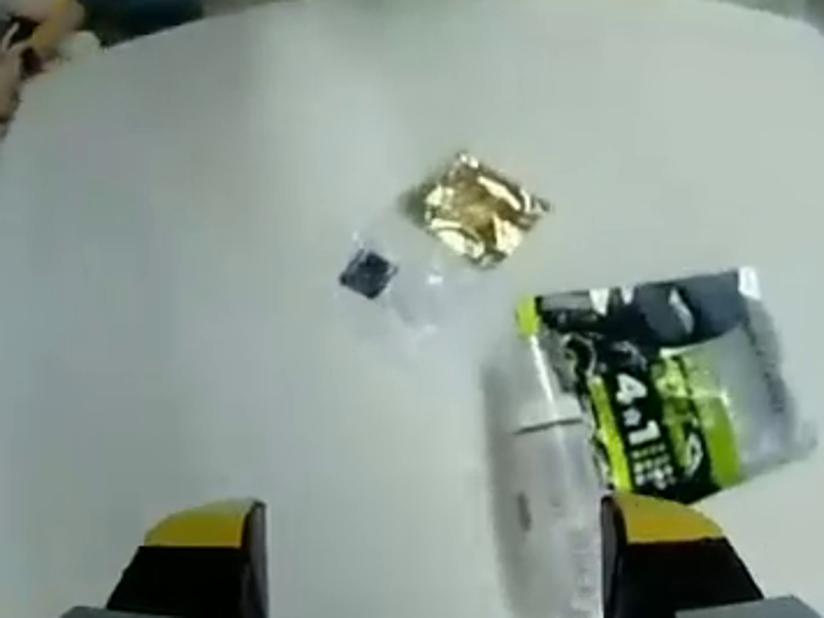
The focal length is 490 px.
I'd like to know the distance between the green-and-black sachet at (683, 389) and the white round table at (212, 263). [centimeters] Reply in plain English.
Around 24.7 centimetres.
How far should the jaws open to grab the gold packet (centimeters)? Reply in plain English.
About 6.5 centimetres across.
